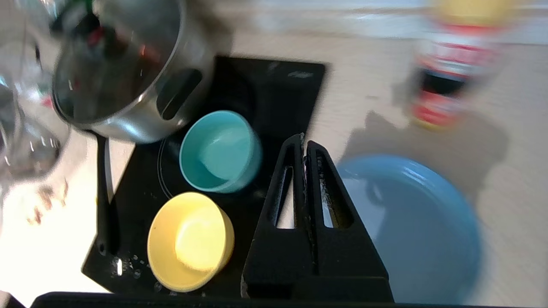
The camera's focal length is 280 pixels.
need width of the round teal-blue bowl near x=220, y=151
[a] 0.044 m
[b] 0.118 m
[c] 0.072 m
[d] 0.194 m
b
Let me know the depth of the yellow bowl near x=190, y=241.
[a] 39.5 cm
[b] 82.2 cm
a
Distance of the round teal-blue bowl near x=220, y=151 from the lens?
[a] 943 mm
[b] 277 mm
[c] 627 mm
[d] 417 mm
d
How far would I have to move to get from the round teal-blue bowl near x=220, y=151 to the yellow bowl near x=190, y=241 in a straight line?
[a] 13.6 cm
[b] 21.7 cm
a
